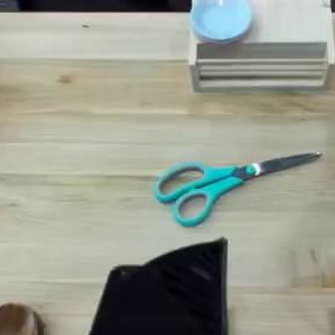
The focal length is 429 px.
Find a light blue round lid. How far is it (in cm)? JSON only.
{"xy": [222, 18], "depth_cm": 54.2}
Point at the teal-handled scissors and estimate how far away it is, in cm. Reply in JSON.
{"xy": [223, 183], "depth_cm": 52.2}
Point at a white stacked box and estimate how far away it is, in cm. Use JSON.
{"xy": [261, 50], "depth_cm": 55.1}
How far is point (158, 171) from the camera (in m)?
0.54
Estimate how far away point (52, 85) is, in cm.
59.6
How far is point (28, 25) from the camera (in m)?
0.64
